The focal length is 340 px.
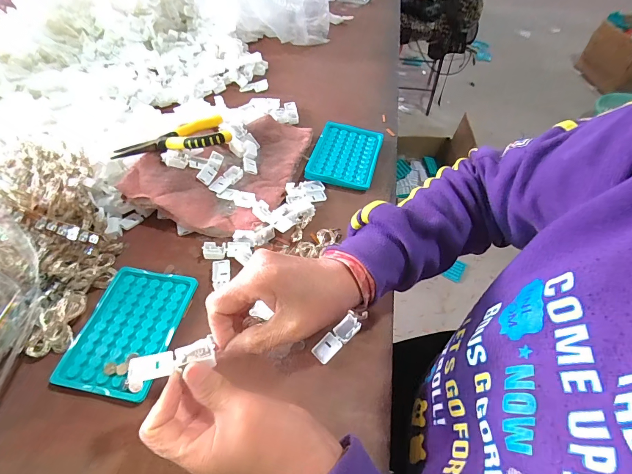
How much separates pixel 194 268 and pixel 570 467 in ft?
1.22

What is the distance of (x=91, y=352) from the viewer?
0.34 meters

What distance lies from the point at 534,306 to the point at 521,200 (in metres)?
0.10

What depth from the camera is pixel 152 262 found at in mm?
416

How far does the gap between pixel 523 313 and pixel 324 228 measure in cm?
25.9

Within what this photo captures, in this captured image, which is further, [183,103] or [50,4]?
[50,4]

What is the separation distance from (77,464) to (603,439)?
1.246ft

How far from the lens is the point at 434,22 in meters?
1.60

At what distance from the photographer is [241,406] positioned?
0.22 m

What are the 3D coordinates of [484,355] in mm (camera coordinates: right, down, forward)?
(127, 90, 255)

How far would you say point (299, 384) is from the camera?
1.056 feet

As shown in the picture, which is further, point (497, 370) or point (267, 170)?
point (267, 170)

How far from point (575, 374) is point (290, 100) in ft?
1.87

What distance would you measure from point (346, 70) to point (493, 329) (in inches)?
24.43

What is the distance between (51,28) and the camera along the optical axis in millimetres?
697

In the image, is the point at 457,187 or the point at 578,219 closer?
the point at 578,219

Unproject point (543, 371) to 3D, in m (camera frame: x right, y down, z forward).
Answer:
(0.140, 0.082, 0.207)

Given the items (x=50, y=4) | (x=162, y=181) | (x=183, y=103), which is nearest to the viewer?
(x=162, y=181)

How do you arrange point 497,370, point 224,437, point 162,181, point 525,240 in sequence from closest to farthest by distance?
point 224,437, point 497,370, point 525,240, point 162,181

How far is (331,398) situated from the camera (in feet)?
1.04

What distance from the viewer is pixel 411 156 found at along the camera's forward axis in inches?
60.46

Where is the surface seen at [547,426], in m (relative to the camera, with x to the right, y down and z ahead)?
(0.132, 0.108, 0.192)

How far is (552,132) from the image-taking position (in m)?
0.28
